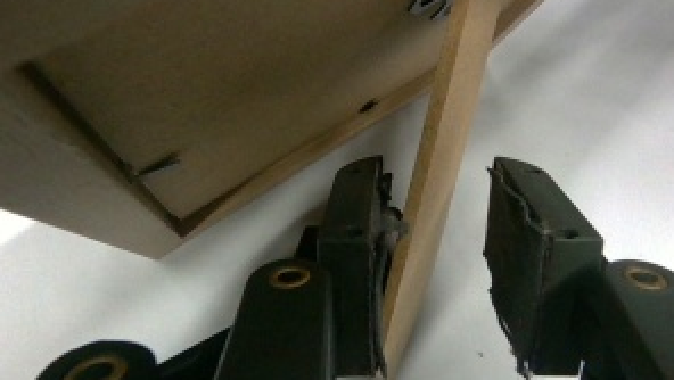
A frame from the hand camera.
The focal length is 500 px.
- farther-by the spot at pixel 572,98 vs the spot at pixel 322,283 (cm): 8.4
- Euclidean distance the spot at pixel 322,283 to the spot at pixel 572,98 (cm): 12.4
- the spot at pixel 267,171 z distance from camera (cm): 13.5
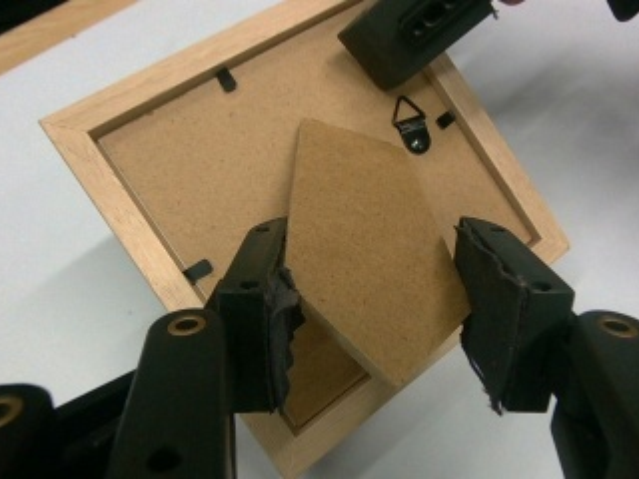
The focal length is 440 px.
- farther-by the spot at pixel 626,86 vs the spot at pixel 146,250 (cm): 10.8
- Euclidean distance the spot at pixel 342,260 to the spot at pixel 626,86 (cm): 22.0
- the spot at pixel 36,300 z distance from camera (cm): 19.0
